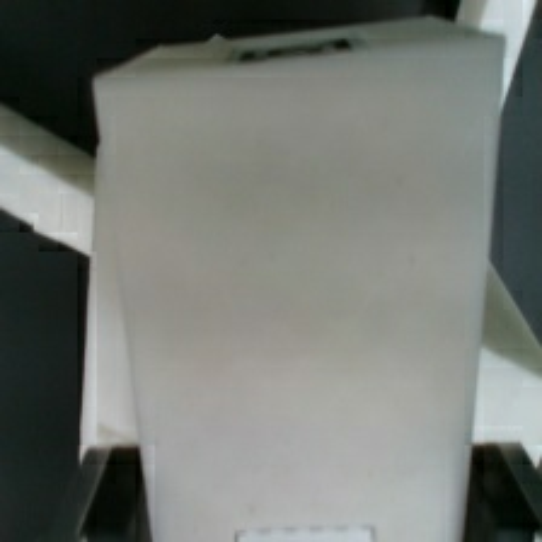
From where this photo was taken, how far away is pixel (511, 100)? A rough figure will do.
Somewhere near 21 cm.
What's the depth of pixel (42, 83) in this frame? A rough figure will do.
22 cm, roughly.
camera to pixel (293, 25) distance pls
A rough figure will do.
Looks like 20 cm.
